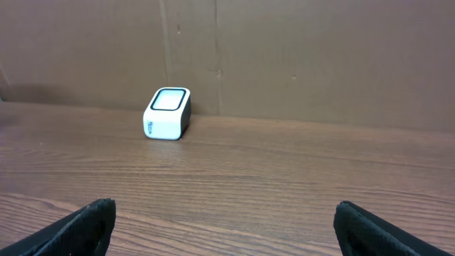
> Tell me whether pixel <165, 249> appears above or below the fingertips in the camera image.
Pixel <165, 249> appears below the fingertips in the camera image.
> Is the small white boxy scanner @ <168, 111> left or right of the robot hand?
The small white boxy scanner @ <168, 111> is positioned to the gripper's left.
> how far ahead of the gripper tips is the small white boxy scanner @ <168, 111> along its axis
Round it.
In the pointing direction, the distance still to close between the jaws and the small white boxy scanner @ <168, 111> is 0.41 m.
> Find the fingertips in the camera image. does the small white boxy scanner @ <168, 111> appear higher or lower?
In the camera image, the small white boxy scanner @ <168, 111> appears higher than the fingertips.
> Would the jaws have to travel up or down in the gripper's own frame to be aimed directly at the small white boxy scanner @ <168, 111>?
In gripper coordinates, the vertical direction toward the small white boxy scanner @ <168, 111> is down.
